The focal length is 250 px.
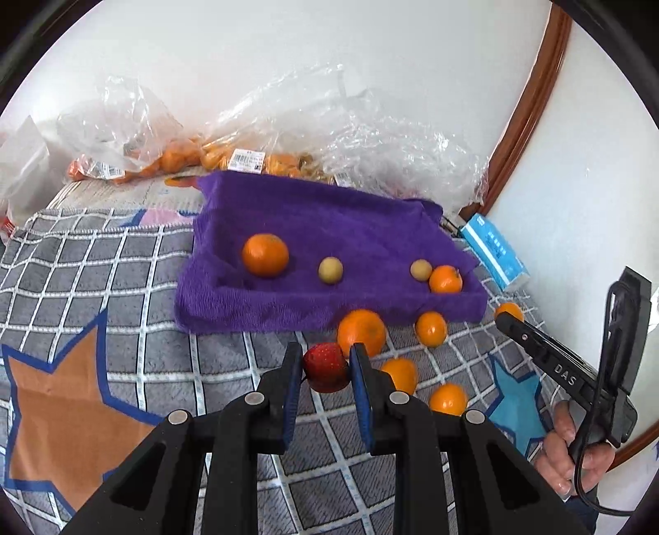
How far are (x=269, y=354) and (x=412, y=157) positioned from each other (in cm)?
37.3

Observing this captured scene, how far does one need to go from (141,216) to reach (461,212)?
31.24 inches

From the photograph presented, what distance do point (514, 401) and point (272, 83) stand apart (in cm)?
54.1

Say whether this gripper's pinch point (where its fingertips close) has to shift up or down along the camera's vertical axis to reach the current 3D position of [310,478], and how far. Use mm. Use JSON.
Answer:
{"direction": "down", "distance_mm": 83}

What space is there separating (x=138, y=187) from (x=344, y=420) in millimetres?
367

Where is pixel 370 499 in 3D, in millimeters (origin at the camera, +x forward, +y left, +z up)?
(119, -29, -138)

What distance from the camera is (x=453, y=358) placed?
0.786ft

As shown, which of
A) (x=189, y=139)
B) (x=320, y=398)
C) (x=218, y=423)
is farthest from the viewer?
(x=189, y=139)

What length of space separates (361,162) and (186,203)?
0.27 metres

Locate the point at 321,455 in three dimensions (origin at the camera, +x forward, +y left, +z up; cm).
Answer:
(13.7, 0.3, -10.8)

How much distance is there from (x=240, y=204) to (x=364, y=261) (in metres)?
0.16

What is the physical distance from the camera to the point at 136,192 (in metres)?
0.25

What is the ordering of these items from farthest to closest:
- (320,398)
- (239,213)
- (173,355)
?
1. (239,213)
2. (320,398)
3. (173,355)

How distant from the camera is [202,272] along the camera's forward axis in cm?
15.8

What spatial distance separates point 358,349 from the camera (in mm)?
108

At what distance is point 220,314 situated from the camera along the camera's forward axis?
0.543 feet

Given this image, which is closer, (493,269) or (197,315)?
(197,315)

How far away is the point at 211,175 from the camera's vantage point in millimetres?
270

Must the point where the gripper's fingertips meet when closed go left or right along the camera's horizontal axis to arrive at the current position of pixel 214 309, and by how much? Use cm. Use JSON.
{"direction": "left", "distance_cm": 7.5}

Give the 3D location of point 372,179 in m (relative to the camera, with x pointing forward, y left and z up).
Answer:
(0.385, -0.077, 0.175)

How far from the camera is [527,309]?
0.38 meters

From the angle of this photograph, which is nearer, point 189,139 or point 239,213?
point 239,213

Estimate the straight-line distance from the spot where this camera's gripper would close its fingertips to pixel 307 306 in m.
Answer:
0.06

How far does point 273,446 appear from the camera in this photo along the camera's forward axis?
0.06 m

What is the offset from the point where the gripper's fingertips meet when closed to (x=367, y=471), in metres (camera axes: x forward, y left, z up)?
(0.005, -0.028, -0.089)

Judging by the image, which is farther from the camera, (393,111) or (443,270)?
(393,111)

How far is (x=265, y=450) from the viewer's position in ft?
0.21
